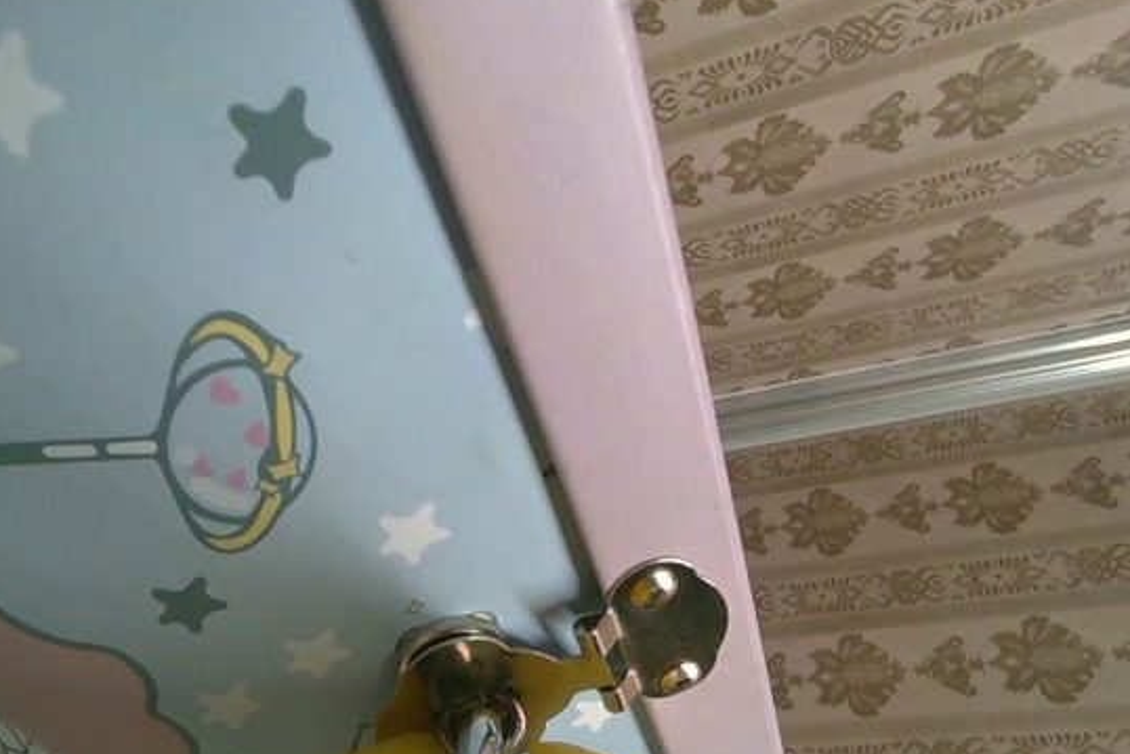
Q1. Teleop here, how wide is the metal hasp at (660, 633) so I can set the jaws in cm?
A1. Looks like 1.4 cm.

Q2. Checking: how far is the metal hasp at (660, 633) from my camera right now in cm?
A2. That's 8.5 cm.

